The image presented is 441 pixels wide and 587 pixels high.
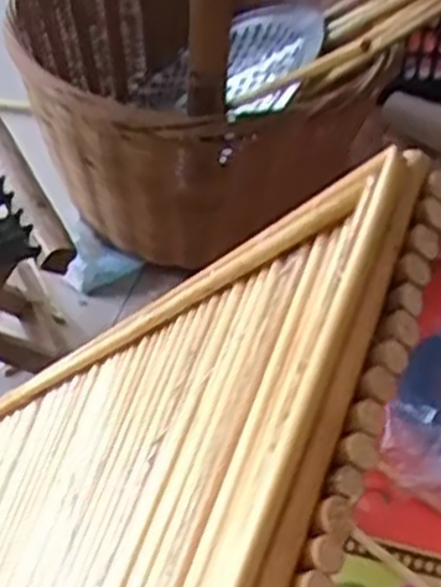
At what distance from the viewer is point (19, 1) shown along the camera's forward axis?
0.936 m

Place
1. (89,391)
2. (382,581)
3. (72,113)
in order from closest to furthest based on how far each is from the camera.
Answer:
1. (89,391)
2. (382,581)
3. (72,113)

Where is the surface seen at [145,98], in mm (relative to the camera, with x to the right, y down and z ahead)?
(-92, -237, 1111)

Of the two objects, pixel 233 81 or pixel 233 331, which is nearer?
pixel 233 331

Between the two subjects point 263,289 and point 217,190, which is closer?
point 263,289

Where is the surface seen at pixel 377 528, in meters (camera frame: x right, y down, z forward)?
(0.141, 0.212, 0.801)

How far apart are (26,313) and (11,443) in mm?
521

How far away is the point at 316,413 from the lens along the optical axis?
0.193 m

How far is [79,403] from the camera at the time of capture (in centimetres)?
37.6

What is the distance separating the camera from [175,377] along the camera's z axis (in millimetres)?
293

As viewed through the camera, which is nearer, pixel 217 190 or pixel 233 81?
pixel 217 190

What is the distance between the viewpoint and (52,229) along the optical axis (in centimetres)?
71.5

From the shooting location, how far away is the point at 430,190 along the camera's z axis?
23.6 cm

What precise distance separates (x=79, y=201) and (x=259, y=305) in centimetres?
73.1

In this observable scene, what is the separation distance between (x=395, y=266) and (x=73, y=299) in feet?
2.582

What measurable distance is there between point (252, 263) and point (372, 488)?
23.42 inches

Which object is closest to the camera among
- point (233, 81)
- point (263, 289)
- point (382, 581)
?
point (263, 289)

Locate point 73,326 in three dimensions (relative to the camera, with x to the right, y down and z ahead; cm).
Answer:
(-16.2, 3.6, 97.6)

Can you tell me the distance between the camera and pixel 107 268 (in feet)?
3.243

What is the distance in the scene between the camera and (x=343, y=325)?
0.204 metres

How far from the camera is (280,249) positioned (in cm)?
27.1

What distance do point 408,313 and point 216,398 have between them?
0.209 feet

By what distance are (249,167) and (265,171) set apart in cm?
1.6
